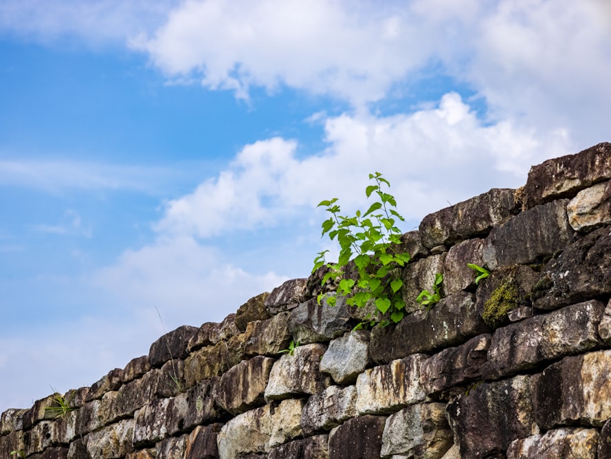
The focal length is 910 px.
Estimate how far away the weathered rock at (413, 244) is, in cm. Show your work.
Opposite edges: (403, 233), (416, 259)
Actual span ≈ 23.6 cm
Span in pixels = √((416 − 403)² + (259 − 233)²) = 29 px
Distance = focal length × actual span ÷ span in pixels = 910 × 23.6 ÷ 29 = 740.6 cm
